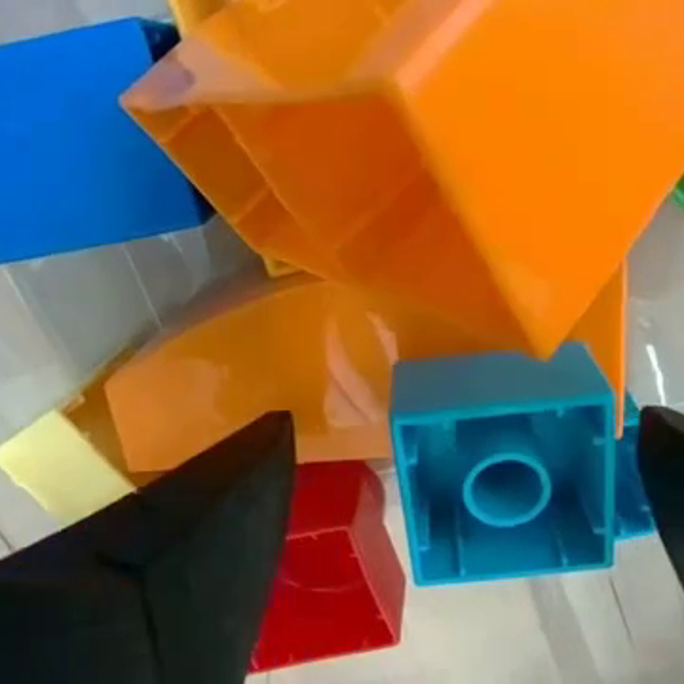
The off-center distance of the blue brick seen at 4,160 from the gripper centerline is 7.5 centimeters left.
